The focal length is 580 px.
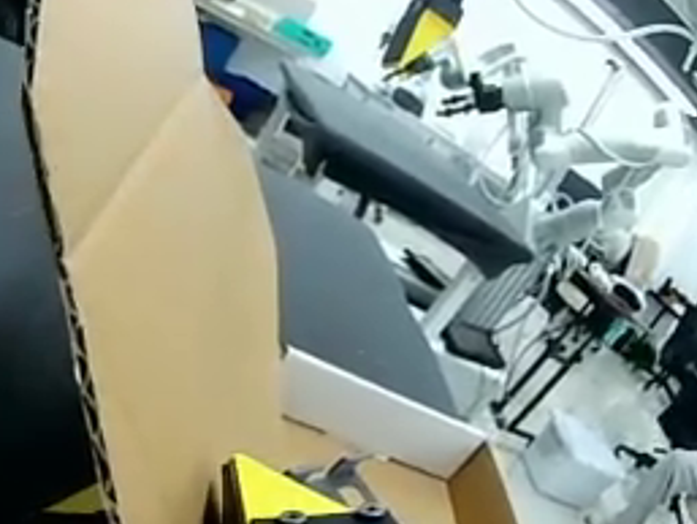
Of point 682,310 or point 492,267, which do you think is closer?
point 492,267

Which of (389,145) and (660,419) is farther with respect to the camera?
(660,419)

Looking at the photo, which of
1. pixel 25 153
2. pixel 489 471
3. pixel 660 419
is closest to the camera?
pixel 489 471

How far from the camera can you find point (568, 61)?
5004 millimetres

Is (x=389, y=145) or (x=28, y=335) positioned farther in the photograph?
(x=389, y=145)

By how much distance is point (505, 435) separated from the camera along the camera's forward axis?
236.9 centimetres

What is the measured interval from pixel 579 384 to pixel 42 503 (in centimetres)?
423.3

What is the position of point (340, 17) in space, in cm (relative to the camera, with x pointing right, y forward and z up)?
(0.8, 453.1, 203.6)

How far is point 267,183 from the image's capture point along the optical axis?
62.9cm

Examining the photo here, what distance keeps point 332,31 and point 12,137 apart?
4575 mm

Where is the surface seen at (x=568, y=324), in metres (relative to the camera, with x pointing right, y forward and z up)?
(0.888, 2.168, -0.243)

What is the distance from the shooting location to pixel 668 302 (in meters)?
5.63

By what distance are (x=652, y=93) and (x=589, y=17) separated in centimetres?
115.8

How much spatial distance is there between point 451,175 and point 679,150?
732 mm

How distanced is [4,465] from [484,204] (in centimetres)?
160.7

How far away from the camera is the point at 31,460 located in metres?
0.18

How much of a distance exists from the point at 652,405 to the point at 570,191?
11.860 feet

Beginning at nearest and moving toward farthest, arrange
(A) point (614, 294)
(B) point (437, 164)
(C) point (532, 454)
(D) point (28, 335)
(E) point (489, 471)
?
1. (D) point (28, 335)
2. (E) point (489, 471)
3. (B) point (437, 164)
4. (A) point (614, 294)
5. (C) point (532, 454)

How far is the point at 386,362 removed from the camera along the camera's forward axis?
426mm

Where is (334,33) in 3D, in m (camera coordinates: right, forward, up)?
(-0.048, 4.575, 1.904)

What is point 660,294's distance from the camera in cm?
563.2

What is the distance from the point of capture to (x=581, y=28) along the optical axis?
16.090 ft

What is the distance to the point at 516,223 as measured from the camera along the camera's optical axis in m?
2.07
